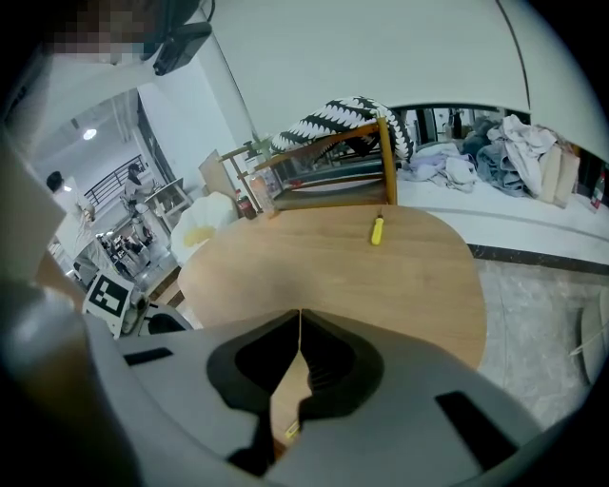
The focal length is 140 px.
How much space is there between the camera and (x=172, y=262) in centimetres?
146.3

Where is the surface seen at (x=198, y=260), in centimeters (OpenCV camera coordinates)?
(-47.3, 8.5, 57.5)

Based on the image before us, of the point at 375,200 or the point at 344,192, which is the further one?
the point at 344,192

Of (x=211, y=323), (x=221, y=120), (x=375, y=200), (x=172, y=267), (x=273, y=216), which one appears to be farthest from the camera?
(x=172, y=267)

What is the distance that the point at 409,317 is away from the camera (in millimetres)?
160

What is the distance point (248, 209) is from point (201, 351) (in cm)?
71.4

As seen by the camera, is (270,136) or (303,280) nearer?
(303,280)

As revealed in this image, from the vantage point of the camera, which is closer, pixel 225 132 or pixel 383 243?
pixel 383 243

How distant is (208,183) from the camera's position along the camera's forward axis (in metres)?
1.55

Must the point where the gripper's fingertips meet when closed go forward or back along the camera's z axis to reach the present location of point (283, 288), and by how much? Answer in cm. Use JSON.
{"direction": "forward", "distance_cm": 18.3}

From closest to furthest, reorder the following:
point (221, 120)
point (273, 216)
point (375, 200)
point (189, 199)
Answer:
point (375, 200), point (273, 216), point (221, 120), point (189, 199)

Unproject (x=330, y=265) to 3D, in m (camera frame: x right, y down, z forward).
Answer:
(0.060, 0.051, 0.294)

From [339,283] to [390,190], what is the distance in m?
0.34

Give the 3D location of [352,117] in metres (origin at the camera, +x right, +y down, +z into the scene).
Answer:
(0.128, -0.314, 0.286)

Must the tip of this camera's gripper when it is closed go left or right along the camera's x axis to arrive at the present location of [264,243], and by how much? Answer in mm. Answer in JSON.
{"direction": "left", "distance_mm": 119}

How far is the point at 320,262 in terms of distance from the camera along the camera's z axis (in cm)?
31.4

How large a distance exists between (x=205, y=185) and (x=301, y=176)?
4.560 ft

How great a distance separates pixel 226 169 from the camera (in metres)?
1.21

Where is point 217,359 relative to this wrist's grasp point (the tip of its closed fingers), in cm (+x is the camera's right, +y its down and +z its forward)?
(-2.5, -0.8, -6.6)

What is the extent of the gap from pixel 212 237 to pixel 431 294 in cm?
92.1

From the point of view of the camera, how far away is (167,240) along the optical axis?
1.72 m

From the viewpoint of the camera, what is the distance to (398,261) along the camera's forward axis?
0.24 metres

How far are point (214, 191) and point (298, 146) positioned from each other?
1.66m

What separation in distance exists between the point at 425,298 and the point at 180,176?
341.6 centimetres

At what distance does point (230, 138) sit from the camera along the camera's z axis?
0.91m

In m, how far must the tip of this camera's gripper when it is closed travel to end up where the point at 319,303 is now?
0.14

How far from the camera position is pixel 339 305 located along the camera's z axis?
21.8 cm
